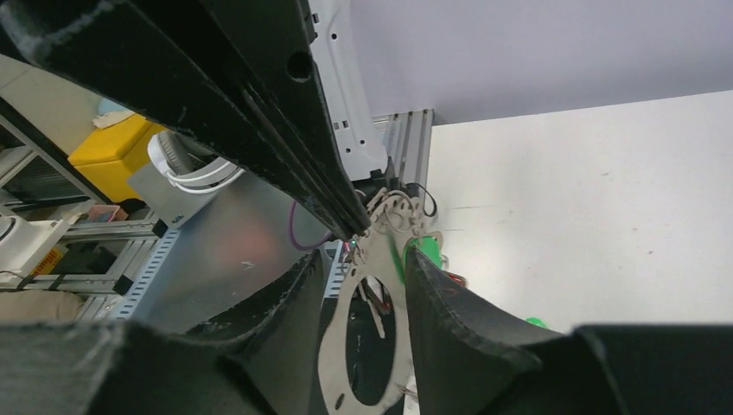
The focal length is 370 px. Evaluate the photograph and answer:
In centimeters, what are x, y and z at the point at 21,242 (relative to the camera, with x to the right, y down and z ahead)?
(-67.7, 6.2, 72.3)

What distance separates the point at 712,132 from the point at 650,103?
99 mm

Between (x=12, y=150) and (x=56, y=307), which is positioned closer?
(x=56, y=307)

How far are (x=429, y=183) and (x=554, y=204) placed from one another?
0.187 metres

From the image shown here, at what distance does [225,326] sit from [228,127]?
57 millimetres

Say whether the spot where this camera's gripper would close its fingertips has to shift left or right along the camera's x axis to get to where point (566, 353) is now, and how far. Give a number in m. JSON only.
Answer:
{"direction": "right", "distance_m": 0.020}

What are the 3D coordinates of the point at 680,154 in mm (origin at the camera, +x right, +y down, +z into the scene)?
(431, -78, 508)

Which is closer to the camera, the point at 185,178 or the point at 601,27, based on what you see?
the point at 601,27

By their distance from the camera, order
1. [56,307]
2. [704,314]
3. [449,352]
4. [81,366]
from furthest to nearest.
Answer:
[56,307] → [704,314] → [449,352] → [81,366]

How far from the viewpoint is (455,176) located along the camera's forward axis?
23.51 inches

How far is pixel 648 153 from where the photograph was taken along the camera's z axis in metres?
0.522

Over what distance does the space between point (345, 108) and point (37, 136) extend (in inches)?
95.72

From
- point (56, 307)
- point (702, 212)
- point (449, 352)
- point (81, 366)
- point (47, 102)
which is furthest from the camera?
point (47, 102)

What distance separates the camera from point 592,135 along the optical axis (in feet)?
1.884

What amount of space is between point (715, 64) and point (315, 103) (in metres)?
0.785

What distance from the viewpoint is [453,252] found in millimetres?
506

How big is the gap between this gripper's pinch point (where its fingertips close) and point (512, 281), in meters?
0.361

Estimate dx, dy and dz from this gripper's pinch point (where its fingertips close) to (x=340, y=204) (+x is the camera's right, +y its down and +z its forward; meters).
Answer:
(-0.009, -0.020, -0.002)

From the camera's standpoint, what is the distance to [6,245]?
2.300 ft

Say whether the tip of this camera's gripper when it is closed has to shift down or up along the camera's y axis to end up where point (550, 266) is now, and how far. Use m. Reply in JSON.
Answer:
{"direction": "down", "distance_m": 0.051}

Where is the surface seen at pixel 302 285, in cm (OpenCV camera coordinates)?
(-1.8, 2.0, 10.1)

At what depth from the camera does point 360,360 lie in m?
0.442

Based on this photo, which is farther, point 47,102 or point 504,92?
point 47,102

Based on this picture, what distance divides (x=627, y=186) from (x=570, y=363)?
0.570 meters

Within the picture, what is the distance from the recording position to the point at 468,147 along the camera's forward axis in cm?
63.6

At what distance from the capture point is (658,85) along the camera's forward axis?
64.0cm

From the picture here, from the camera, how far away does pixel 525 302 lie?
1.423 ft
